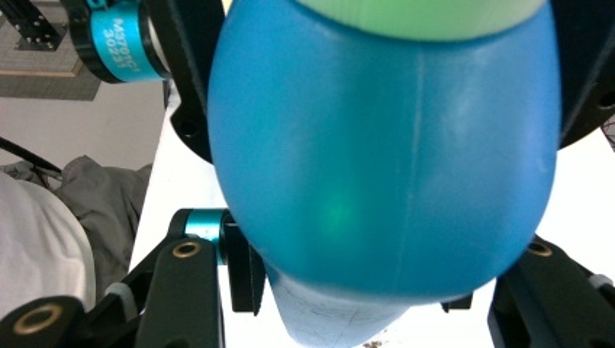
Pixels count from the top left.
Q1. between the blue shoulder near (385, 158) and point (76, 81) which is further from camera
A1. point (76, 81)

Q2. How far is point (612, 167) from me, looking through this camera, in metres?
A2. approx. 0.401 m

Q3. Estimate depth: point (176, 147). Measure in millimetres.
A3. approx. 385 mm

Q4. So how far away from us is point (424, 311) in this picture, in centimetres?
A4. approx. 30.1 cm

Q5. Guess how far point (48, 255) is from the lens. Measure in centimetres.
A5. approx. 31.4 cm

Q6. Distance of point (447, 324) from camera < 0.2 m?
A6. no

